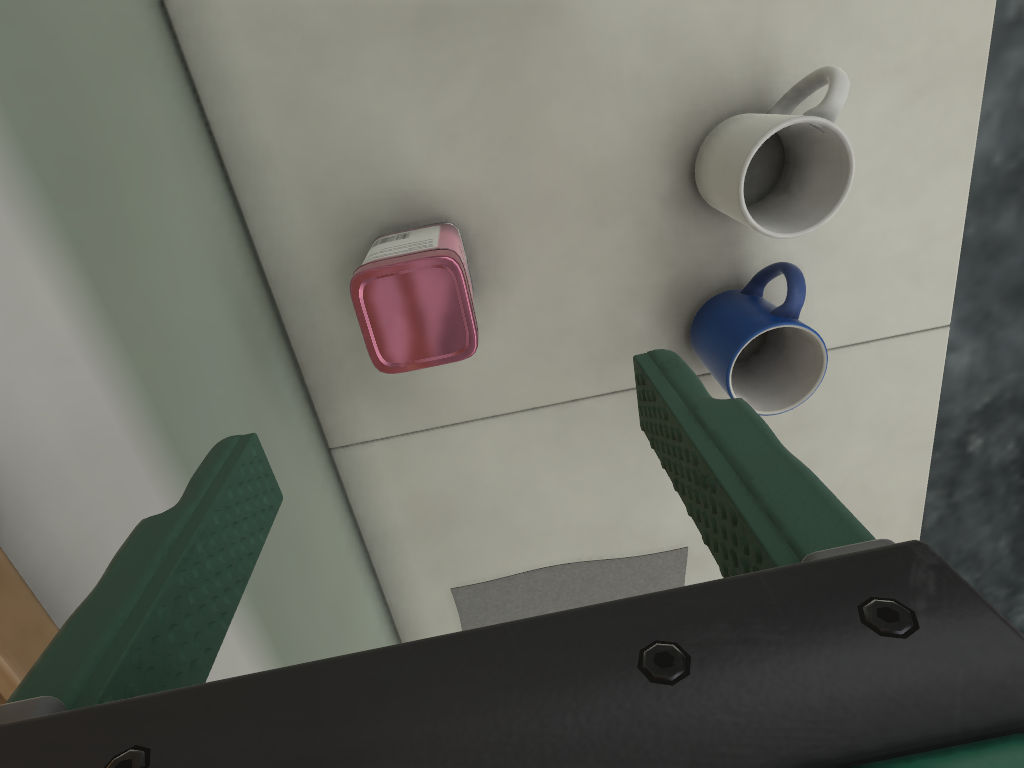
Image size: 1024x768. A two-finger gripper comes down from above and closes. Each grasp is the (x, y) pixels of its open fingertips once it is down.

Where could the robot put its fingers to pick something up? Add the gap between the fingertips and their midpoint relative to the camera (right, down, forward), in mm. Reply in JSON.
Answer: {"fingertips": [[344, 274], [471, 251]], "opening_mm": 90, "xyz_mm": [-72, -84, 429]}

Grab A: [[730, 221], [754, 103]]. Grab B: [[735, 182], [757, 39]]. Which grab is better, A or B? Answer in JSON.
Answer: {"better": "A", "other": "finger_hits_object"}

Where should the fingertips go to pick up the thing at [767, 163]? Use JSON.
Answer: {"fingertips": [[717, 219], [761, 105]]}

